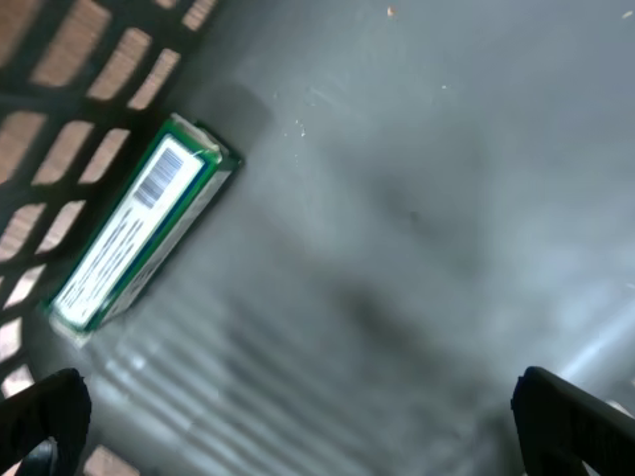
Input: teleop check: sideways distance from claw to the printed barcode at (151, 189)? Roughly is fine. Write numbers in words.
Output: left by six centimetres
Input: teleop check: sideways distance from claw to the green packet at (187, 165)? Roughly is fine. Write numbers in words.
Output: left by four centimetres
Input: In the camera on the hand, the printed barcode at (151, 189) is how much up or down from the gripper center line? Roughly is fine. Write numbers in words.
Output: up by two centimetres
